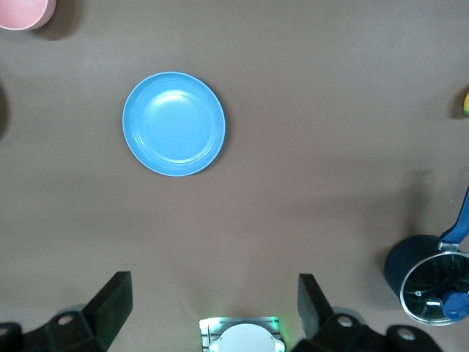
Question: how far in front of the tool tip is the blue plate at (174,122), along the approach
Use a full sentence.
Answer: The blue plate at (174,122) lies ahead of the gripper tips, along the gripper axis, by 41.5 centimeters.

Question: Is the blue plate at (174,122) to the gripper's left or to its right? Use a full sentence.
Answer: The blue plate at (174,122) is positioned to the gripper's left.

